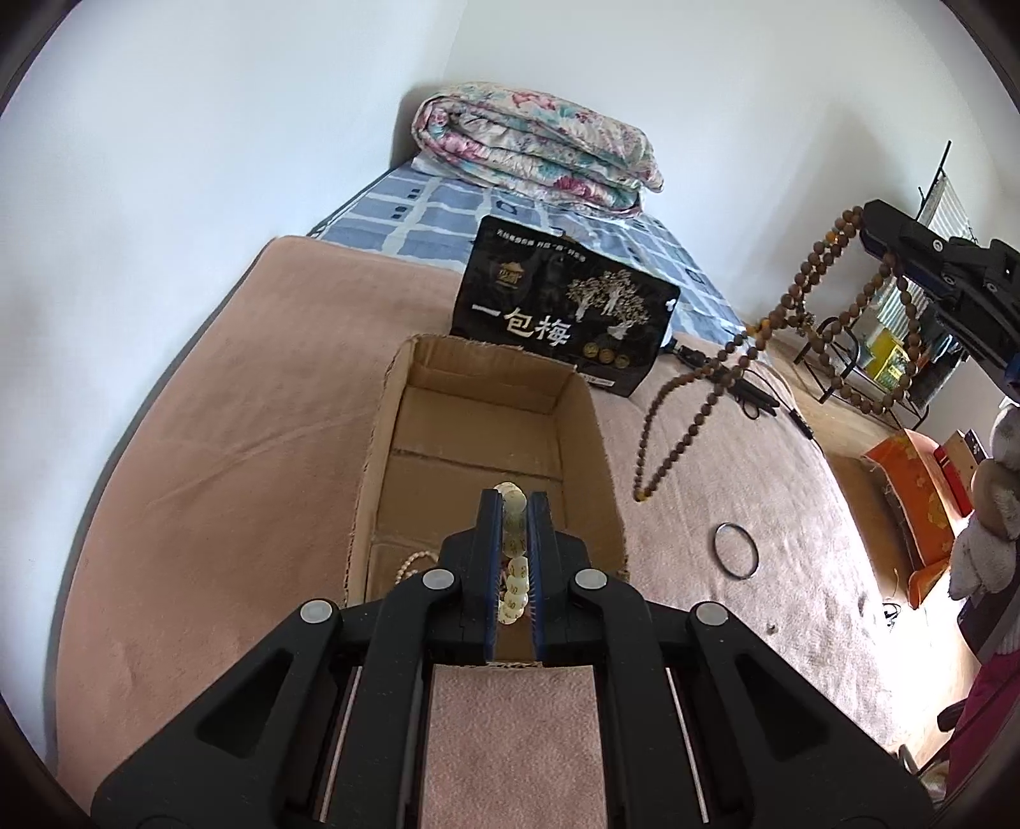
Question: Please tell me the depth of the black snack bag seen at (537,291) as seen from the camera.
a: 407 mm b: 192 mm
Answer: a: 407 mm

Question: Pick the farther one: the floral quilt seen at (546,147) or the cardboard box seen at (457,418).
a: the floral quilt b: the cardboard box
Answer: a: the floral quilt

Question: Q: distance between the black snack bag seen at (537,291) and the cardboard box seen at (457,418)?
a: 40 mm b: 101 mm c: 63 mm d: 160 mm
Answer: d: 160 mm

